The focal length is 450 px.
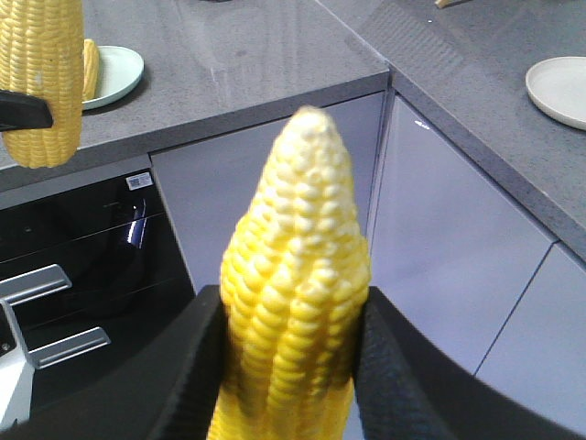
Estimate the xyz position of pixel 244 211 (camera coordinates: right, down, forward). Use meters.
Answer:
(-0.100, 0.012, 0.938)

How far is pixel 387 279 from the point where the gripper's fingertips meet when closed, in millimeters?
1076

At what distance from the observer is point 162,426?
0.061 meters

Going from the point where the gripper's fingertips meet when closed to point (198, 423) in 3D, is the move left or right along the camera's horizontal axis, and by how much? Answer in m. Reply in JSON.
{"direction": "left", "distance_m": 0.018}

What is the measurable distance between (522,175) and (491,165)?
5.7 cm

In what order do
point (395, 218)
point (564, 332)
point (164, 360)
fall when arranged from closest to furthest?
point (164, 360) → point (564, 332) → point (395, 218)

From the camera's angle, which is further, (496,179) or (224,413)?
(496,179)

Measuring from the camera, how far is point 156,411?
0.210 ft

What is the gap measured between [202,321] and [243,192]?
825 millimetres

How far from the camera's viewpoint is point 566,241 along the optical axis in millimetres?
594

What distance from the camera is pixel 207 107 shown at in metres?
0.765

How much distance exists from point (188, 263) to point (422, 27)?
0.713 m

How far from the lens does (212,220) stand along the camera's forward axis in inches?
37.05

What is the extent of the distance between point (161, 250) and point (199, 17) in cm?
53.5

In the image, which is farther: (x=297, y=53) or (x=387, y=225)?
(x=387, y=225)

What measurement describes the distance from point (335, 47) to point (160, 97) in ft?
1.177

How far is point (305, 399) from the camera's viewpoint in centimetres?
11.2

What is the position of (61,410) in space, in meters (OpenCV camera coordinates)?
(-0.033, 0.029, 0.064)

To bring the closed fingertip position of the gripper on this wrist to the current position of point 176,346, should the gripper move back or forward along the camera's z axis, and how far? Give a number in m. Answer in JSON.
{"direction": "back", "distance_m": 0.035}

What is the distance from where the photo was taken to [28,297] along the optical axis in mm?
830

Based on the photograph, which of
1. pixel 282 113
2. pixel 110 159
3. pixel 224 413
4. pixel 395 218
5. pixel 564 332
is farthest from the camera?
pixel 395 218

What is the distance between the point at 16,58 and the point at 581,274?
64.5 cm

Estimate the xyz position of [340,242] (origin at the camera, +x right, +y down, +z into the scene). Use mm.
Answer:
(11, 8, 100)

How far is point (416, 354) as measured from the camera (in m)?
0.084

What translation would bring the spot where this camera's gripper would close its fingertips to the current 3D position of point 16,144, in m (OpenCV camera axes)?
(-0.183, -0.071, 0.183)

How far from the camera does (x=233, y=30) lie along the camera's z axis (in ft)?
3.191

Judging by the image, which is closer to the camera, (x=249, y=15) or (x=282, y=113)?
(x=282, y=113)
